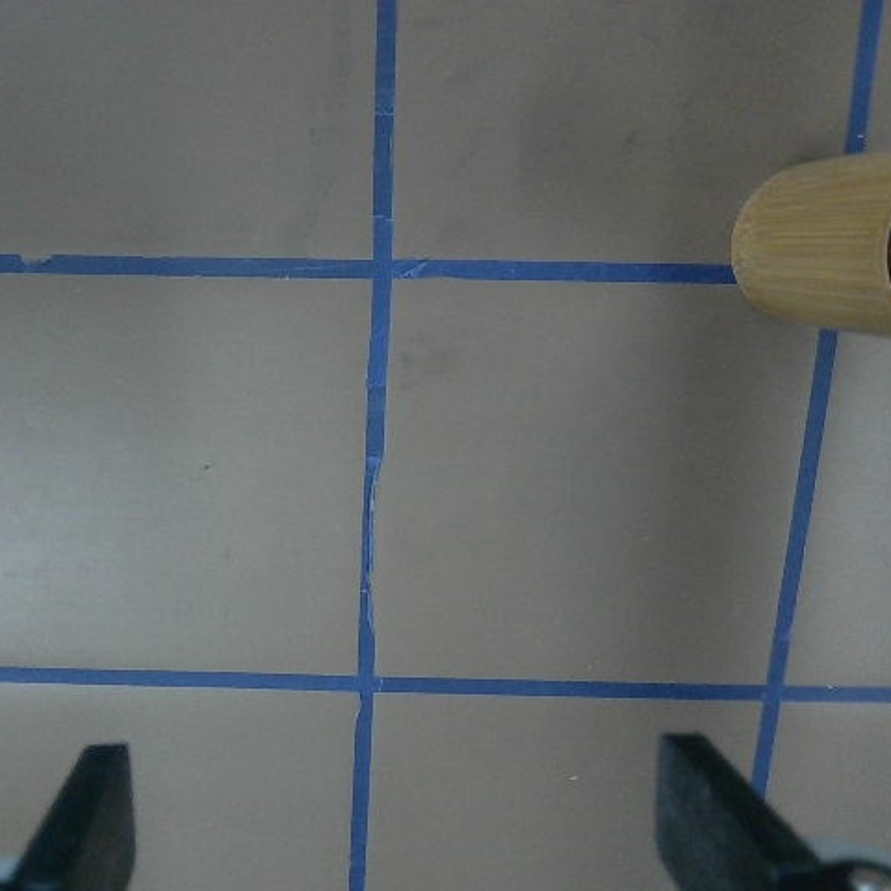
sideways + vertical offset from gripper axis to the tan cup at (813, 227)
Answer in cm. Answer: Right 19.8 centimetres; up 12.8 centimetres.
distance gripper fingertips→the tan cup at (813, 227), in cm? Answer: 32.8 centimetres.
